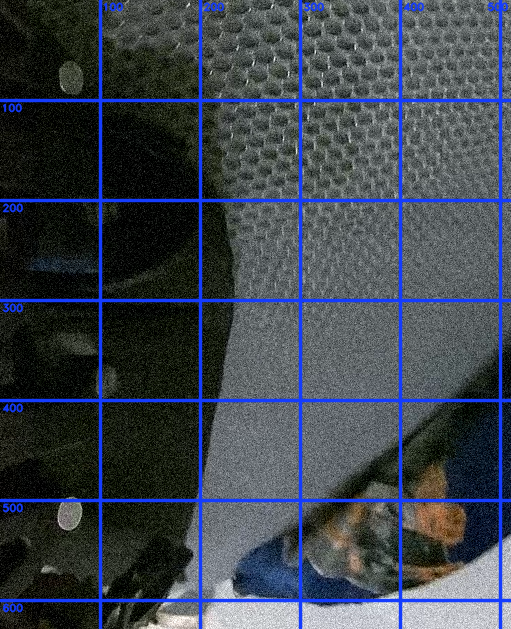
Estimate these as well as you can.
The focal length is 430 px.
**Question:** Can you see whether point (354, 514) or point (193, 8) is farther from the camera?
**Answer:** point (354, 514)

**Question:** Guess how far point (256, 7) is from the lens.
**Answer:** 0.094 meters

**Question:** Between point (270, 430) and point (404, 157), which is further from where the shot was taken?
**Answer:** point (270, 430)

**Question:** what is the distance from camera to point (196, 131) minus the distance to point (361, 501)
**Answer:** -0.237 meters

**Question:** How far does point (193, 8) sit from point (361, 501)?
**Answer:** 0.381 meters

